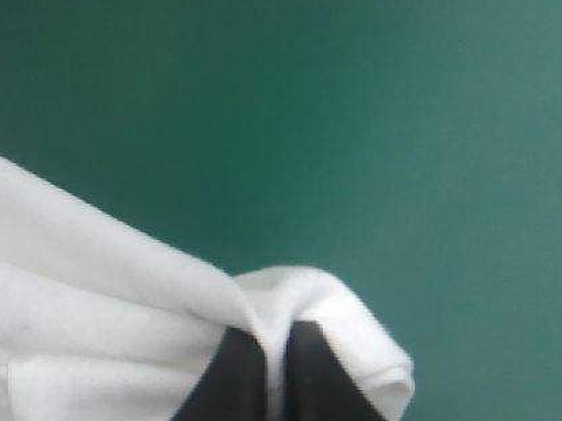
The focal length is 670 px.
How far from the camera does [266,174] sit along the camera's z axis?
352 millimetres

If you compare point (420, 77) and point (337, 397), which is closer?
point (337, 397)

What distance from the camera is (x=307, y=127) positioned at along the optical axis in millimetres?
356

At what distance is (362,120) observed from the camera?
0.353m

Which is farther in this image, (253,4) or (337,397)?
(253,4)

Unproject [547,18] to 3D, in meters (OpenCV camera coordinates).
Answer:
(0.140, -0.101, 0.354)

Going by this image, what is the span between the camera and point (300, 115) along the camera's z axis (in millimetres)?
357

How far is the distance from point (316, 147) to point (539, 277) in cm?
12.6

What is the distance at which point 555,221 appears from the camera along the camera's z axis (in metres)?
0.331

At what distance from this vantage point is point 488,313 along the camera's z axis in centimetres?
32.4

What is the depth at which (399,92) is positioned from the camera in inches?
13.96

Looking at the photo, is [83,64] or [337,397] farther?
[83,64]

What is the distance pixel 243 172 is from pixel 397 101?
0.090 meters

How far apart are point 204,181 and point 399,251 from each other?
0.354 feet

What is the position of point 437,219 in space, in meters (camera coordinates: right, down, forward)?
(0.078, 0.004, 0.337)

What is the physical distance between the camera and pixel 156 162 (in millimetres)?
360

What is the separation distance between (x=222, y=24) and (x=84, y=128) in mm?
97

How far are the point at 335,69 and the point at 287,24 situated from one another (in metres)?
0.039

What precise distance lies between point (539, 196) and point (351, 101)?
4.15 inches

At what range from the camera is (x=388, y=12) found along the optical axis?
0.365 metres

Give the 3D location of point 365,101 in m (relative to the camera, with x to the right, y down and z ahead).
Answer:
(0.045, -0.058, 0.355)
